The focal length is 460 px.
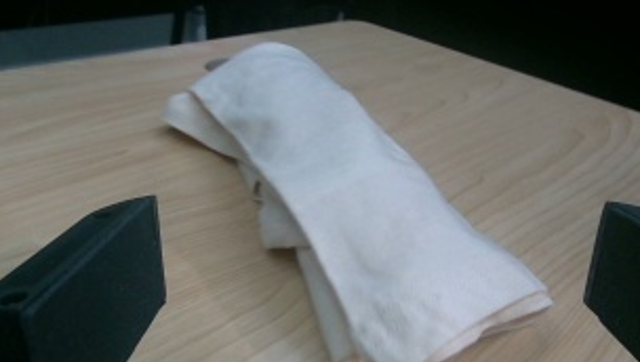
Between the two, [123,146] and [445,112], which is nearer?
[123,146]

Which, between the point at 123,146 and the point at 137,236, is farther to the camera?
the point at 123,146

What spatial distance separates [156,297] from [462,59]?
1.551 feet

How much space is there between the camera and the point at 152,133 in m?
0.31

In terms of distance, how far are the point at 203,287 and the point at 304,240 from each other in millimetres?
49

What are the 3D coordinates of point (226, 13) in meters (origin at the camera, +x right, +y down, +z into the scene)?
(-0.184, -0.330, 0.902)

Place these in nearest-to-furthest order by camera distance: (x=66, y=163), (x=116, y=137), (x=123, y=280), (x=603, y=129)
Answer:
(x=123, y=280) → (x=66, y=163) → (x=116, y=137) → (x=603, y=129)

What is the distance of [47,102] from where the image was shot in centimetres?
34.3

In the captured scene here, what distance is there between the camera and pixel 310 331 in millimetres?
181

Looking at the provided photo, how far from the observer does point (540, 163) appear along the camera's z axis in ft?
1.02

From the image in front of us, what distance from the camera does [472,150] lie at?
320 millimetres

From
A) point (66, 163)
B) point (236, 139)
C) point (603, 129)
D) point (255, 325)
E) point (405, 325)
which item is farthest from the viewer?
point (603, 129)

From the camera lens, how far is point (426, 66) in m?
0.47

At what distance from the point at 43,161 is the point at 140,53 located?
20.6cm

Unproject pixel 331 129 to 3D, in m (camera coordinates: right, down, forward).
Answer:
(0.006, -0.024, 0.215)

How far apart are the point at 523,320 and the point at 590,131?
0.798ft

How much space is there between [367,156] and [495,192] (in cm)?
11.7

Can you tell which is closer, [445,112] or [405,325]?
[405,325]

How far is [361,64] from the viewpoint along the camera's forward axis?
466 millimetres

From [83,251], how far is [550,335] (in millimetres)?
183

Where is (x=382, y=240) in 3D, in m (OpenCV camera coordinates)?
(0.023, 0.022, 0.170)

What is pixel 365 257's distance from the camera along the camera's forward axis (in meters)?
0.17

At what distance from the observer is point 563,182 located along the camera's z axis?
291 mm
